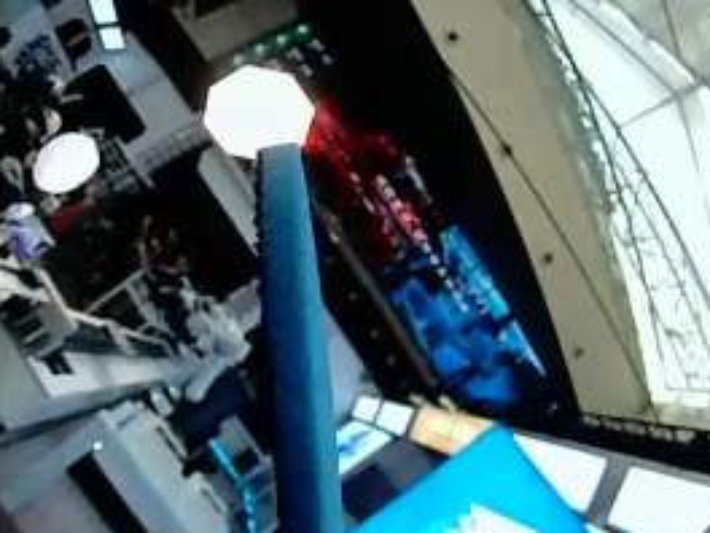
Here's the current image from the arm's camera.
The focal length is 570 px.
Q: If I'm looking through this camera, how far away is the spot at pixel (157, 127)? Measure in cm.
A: The depth is 618.7 cm.
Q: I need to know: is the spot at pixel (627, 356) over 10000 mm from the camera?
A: Nope
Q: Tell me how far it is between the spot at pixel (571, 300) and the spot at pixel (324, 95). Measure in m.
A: 3.546 m or so.
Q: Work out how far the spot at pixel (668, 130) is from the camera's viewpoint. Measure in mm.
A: Estimated at 4679 mm.
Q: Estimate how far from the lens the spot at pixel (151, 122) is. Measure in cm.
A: Approximately 617.8 cm.
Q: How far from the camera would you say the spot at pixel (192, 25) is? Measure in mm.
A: Close to 6109 mm.
